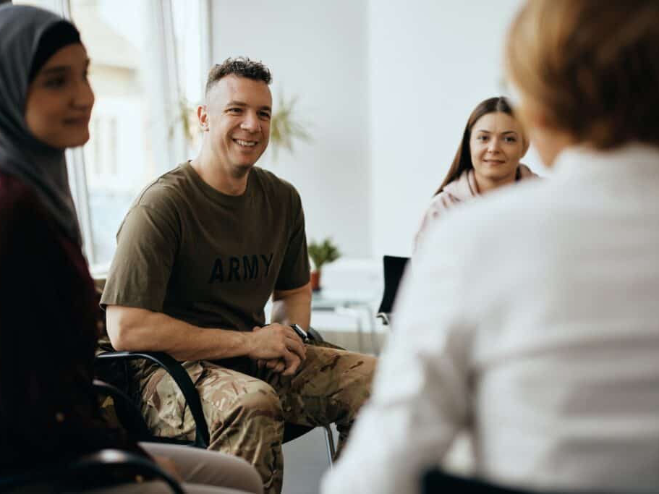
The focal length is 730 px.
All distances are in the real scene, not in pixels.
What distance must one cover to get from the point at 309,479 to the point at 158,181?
4.74 feet

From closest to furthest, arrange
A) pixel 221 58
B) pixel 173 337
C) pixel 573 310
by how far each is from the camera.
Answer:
pixel 573 310
pixel 173 337
pixel 221 58

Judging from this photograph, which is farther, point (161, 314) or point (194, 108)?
point (194, 108)

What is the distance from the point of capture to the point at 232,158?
2.31m

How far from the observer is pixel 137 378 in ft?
7.07

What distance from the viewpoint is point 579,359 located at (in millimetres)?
797

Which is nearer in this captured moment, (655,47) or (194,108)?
(655,47)

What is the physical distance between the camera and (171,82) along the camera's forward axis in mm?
5549

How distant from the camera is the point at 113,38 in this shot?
16.7 feet

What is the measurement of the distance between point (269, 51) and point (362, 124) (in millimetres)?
939

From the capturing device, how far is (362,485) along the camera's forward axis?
33.5 inches

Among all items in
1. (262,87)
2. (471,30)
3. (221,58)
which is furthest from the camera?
(221,58)

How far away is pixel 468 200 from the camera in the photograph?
2.82 m

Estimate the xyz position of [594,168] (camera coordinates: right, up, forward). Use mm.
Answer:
(309, 91, 852)

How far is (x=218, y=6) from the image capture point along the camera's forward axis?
5.60 metres

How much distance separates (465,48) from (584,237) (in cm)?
422

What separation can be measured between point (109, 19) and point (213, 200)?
3.32 meters

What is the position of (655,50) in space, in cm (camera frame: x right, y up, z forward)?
(36, 22, 81)

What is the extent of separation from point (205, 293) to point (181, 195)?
31 centimetres

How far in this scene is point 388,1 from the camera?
4.95 m

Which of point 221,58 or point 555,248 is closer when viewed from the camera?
point 555,248

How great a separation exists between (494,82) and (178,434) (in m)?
3.47

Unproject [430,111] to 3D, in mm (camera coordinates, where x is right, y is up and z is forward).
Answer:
(675, 914, 4895)
